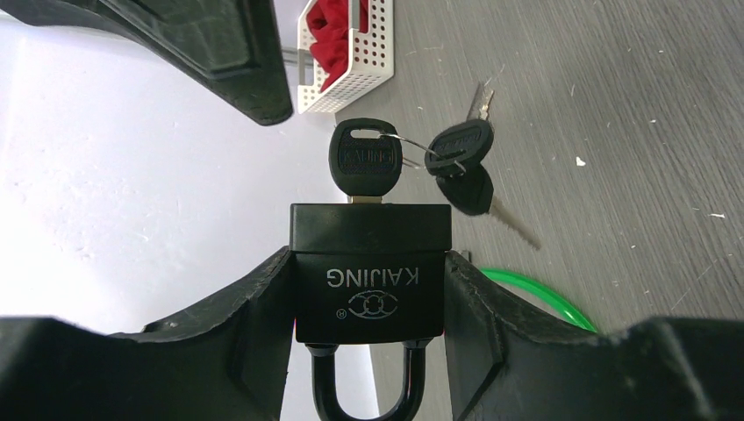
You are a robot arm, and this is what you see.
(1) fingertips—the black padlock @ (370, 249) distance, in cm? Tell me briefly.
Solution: Around 2.5 cm to the black padlock @ (370, 249).
